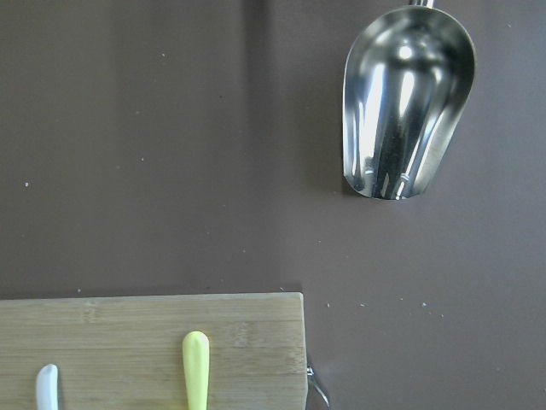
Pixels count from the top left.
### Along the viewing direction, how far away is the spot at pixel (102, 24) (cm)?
36.2

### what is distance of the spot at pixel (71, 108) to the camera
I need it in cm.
36.4

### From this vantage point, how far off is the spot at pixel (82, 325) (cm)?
34.4

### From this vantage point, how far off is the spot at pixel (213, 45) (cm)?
35.3

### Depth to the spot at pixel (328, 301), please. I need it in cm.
34.2

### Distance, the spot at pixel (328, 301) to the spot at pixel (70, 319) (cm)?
22.6

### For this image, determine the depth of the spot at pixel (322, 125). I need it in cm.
34.3

